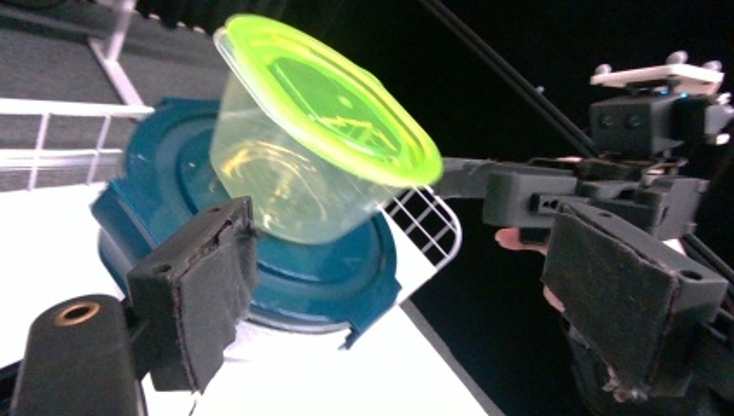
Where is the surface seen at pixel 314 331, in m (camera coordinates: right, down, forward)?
(-0.022, 0.051, 0.155)

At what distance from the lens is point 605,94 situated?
0.988m

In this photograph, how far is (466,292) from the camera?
1.212 m

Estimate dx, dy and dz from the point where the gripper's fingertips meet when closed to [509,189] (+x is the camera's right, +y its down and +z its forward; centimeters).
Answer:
(5.1, -1.0, 5.0)

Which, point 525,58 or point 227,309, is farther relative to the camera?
point 525,58

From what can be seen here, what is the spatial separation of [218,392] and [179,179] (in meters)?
0.277

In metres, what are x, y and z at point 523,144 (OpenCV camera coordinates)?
(0.461, -0.188, 1.105)

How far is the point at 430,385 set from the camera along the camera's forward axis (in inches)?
21.69

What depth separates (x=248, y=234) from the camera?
98 mm

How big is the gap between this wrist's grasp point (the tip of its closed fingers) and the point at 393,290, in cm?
9.6

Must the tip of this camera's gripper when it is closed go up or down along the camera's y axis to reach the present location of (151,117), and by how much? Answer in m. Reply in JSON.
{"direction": "up", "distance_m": 0.044}

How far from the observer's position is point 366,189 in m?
0.150

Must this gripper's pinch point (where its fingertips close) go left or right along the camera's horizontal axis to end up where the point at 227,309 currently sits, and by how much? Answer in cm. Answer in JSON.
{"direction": "left", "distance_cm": 4.2}

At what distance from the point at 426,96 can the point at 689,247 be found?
82.8cm

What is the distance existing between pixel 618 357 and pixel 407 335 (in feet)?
1.785

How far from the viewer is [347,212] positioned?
0.162 m

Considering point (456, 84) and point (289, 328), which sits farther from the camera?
point (456, 84)

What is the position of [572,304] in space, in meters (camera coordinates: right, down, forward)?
(0.052, 0.024, 0.094)

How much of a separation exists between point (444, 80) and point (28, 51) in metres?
1.477

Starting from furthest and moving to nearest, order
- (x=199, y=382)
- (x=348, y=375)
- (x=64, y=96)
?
1. (x=64, y=96)
2. (x=348, y=375)
3. (x=199, y=382)

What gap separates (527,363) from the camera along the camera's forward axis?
1.136 m

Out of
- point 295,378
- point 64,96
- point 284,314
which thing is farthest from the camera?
point 64,96

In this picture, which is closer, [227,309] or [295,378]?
[227,309]

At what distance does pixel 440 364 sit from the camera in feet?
1.949

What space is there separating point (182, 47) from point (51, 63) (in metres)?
0.720

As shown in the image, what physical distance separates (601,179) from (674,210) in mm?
47

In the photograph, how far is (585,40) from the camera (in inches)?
38.81
